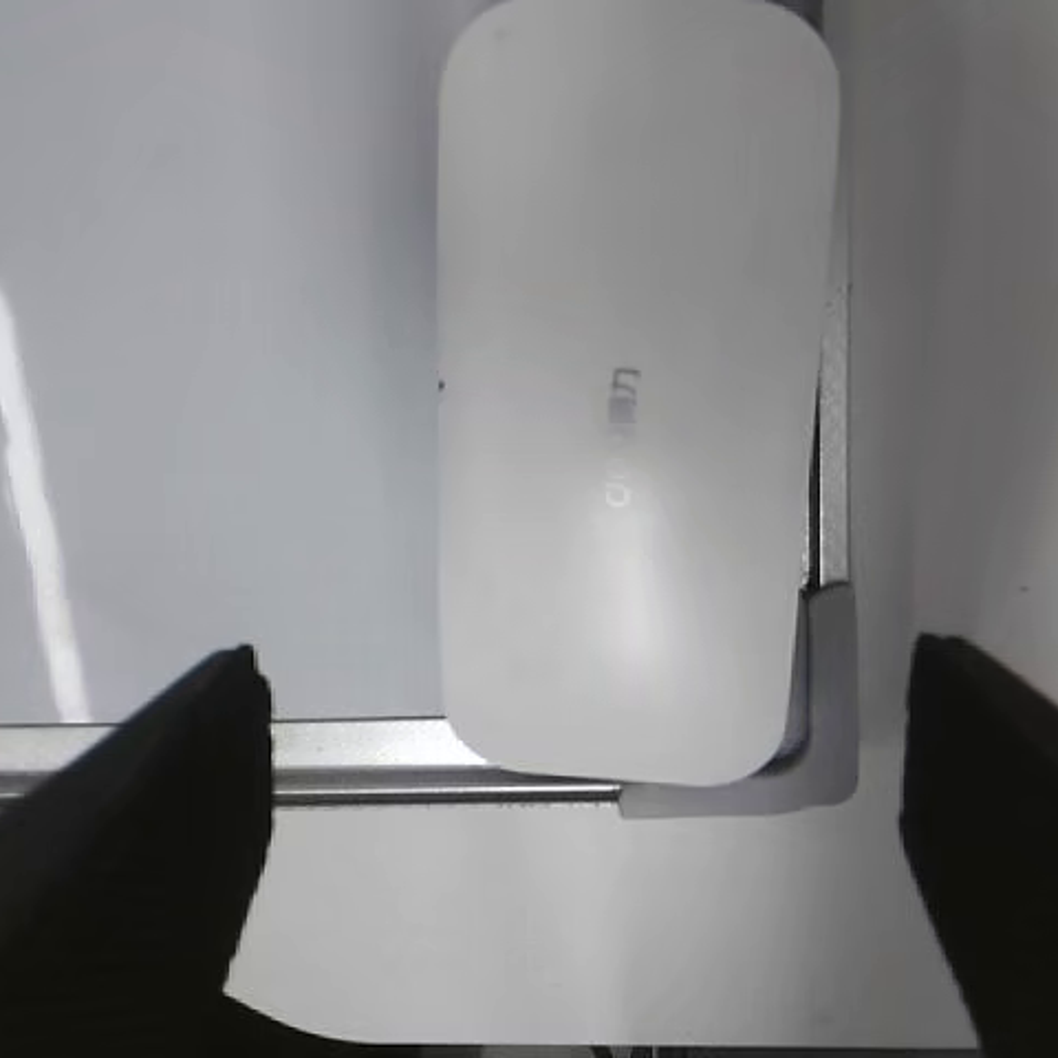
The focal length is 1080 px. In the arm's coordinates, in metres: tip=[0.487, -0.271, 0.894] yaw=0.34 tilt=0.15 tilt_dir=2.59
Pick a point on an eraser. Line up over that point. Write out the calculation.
Eraser: at (633, 373)
Where the gripper would land: (612, 523)
Gap right in the image ≈ 0.002 m
Gap up in the image ≈ 0.025 m
Image right, in the arm's axes = (cos(yaw), sin(yaw)) = (cos(0.34), sin(0.34)) = (0.943, 0.333)
Image up, in the arm's axes = (-sin(yaw), cos(yaw)) = (-0.333, 0.943)
Move = gap right × image right + gap up × image up = 0.002 × (0.943, 0.333) + 0.025 × (-0.333, 0.943) = (-0.006, 0.024) m
Target = tip + move = (0.487, -0.271) + (-0.006, 0.024) = (0.481, -0.247) m
Length of the move = √((-0.006)² + 0.024²) = 0.025 m
Lined up to begin with (within 0.02 m)? 0.025 ≥ 0.02, so no
